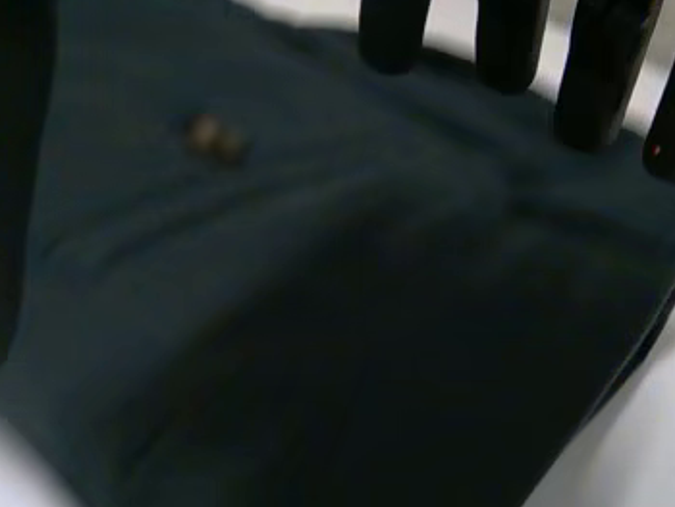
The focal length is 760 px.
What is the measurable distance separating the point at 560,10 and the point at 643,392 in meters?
0.478

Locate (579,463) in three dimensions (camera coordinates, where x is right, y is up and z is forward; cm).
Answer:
(6.7, -5.9, 20.4)

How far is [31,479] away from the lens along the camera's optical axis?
16.4 cm

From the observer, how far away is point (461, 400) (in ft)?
0.668

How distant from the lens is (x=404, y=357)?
21.3 cm

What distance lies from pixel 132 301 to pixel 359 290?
67mm

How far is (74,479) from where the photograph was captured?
0.168 m

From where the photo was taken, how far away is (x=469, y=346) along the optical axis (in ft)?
0.733

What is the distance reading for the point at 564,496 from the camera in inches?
7.61

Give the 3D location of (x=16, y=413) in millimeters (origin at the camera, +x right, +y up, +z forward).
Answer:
(-77, -38, 182)

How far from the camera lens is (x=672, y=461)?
0.715ft

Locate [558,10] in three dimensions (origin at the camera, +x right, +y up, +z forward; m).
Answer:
(0.185, 0.202, 0.645)

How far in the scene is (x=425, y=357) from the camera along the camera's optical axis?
0.215 meters

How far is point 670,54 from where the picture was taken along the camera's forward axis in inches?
23.72
